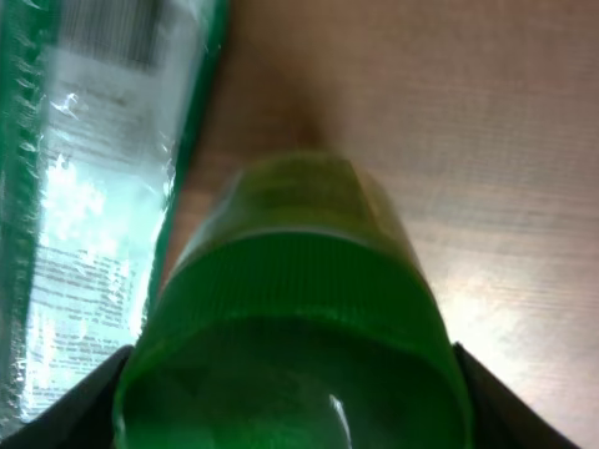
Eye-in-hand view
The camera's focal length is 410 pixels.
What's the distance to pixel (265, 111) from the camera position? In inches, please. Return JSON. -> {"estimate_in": 6}
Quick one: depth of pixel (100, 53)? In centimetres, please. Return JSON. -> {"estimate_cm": 14}
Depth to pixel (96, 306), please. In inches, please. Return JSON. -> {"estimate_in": 7}
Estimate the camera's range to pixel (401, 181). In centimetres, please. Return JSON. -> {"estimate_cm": 17}
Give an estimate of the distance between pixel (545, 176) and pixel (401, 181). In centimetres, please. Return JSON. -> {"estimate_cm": 6}
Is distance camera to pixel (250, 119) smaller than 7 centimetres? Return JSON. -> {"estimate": false}
